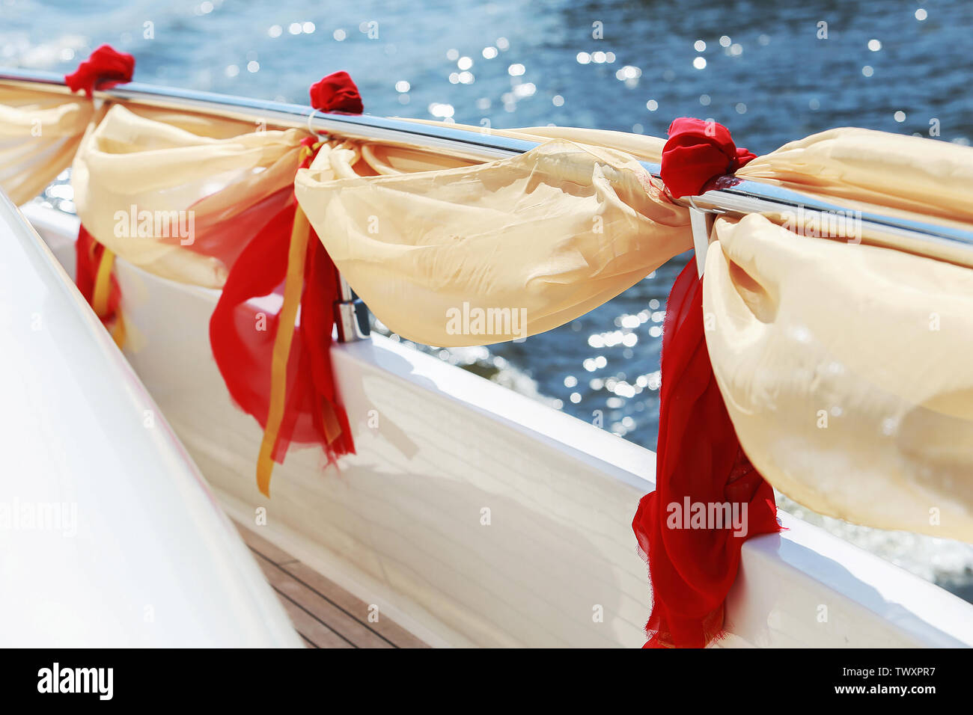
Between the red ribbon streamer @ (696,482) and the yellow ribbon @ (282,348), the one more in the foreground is the red ribbon streamer.
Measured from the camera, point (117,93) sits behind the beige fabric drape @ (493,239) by seventy-nine centimetres.
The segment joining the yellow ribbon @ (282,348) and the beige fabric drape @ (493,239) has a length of fifty-five centimetres.
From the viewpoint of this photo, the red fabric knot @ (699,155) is one hundred forty-nine centimetres away.
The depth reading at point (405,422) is two hundred one centimetres.
